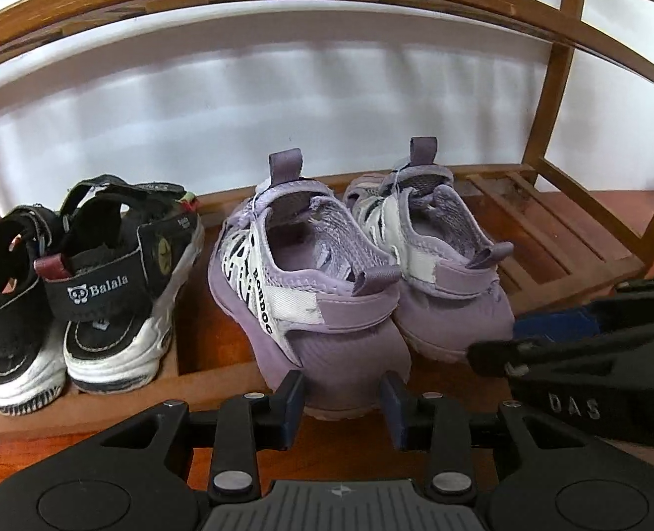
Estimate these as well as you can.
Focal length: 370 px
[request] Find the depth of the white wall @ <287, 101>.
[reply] about 33.7 centimeters
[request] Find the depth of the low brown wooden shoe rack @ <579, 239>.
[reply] about 34.4 centimeters
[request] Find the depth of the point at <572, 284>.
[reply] about 27.3 centimeters
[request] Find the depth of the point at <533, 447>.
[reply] about 6.5 centimeters
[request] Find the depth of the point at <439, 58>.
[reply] about 34.5 centimeters
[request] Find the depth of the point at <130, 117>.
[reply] about 29.4 centimeters
